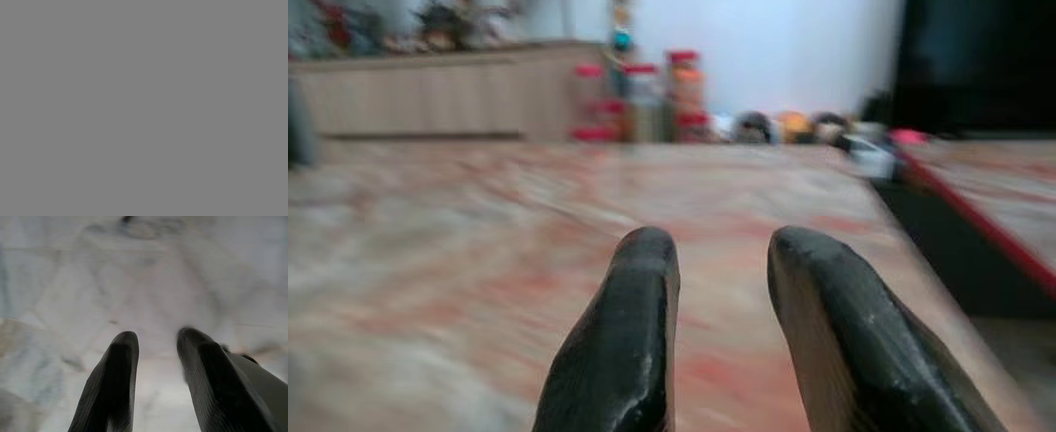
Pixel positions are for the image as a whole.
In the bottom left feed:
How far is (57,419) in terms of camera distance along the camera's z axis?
77.4 centimetres

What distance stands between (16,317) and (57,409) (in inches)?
17.38

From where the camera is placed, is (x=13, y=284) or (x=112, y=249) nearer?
(x=112, y=249)

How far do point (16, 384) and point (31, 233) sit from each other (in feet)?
2.201

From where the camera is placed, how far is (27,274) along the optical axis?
807 mm

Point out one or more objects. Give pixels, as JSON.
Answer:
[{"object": "floor", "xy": [135, 283]}]

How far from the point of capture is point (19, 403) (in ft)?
2.691

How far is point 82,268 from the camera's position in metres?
0.751

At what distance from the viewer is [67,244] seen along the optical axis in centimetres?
76.4

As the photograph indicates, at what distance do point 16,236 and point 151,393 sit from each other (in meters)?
0.890

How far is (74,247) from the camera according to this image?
0.759m

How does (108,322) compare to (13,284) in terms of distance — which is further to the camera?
(13,284)

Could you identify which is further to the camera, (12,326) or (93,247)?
(12,326)

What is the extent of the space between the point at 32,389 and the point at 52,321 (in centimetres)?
32.0

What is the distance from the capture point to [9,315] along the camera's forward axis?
2.724ft

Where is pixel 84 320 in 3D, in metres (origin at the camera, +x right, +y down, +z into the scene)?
(-0.246, -0.013, 0.744)

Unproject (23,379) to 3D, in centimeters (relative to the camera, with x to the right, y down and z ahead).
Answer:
(-54.0, 24.9, 81.2)

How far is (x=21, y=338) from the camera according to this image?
81.2cm
